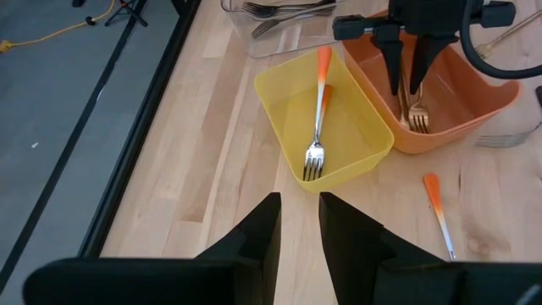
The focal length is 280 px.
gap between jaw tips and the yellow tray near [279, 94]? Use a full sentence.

Distance from the claw tips to the yellow tray is estimated at 35.1 cm.

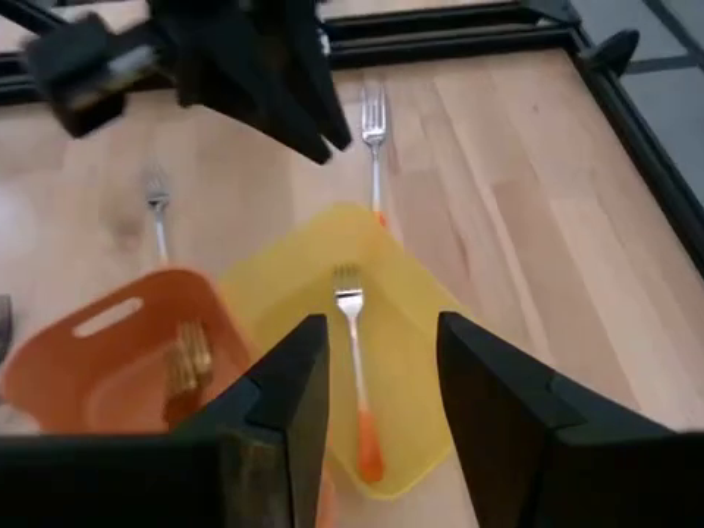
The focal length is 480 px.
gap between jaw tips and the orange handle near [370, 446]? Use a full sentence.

Distance from the claw tips to the orange handle near [370, 446] is estimated at 25.2 cm.

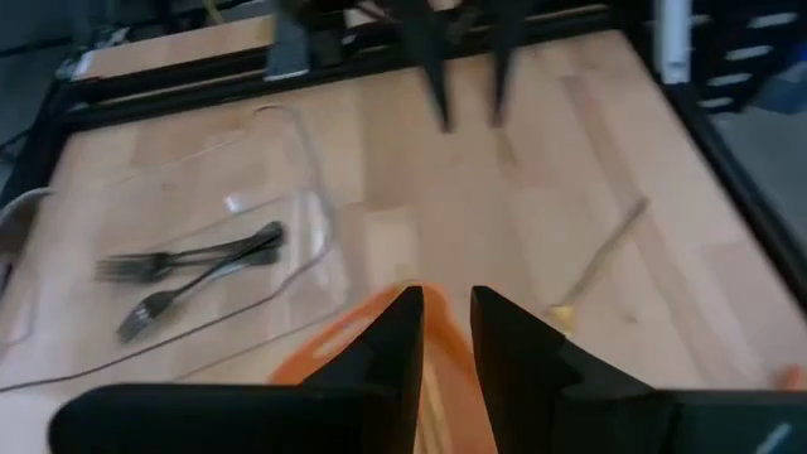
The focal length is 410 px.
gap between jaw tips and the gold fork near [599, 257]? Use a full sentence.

Distance from the claw tips to the gold fork near [599, 257] is estimated at 28.5 cm.

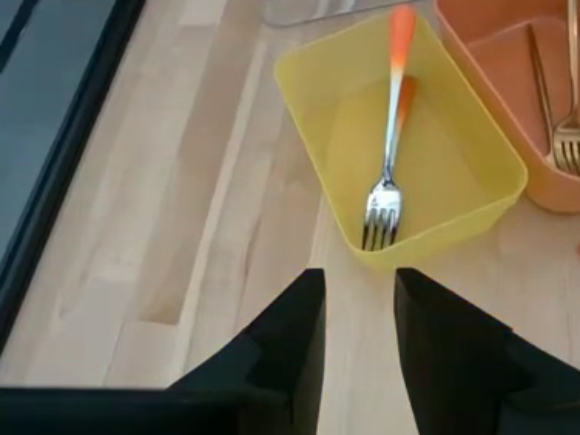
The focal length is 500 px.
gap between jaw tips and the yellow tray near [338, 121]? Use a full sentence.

Distance from the claw tips to the yellow tray near [338, 121] is estimated at 34.6 cm.

